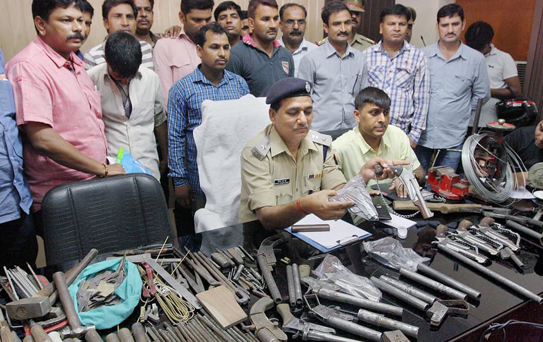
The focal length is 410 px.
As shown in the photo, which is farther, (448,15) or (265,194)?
(448,15)

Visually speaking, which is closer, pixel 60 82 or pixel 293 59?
pixel 60 82

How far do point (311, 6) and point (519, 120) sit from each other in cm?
312

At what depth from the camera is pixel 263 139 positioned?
229 centimetres

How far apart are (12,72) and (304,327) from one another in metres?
2.01

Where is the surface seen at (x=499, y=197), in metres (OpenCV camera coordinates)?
(1.34, 0.16, 2.42)

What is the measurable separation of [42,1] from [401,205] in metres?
2.24

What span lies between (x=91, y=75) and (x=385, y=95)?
2.01m

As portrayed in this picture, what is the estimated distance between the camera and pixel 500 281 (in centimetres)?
165

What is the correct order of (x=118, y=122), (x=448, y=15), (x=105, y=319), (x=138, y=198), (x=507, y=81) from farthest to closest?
(x=507, y=81) → (x=448, y=15) → (x=118, y=122) → (x=138, y=198) → (x=105, y=319)

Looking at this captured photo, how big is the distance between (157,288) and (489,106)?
403 centimetres

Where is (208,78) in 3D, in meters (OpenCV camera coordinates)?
(-0.46, -0.68, 3.02)

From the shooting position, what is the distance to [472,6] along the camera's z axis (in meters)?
5.54

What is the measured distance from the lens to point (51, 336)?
1237 mm

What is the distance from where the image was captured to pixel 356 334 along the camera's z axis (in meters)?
1.31

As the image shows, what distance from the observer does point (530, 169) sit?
106 inches

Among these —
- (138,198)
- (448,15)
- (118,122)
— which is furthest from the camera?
(448,15)

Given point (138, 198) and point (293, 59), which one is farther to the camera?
point (293, 59)

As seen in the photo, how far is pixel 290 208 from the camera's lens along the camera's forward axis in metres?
1.94

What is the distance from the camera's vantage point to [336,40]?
12.0 feet

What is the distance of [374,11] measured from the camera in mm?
5949

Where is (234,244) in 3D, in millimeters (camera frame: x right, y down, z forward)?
(-170, 335, 1885)

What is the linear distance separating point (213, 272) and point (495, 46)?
17.2 feet
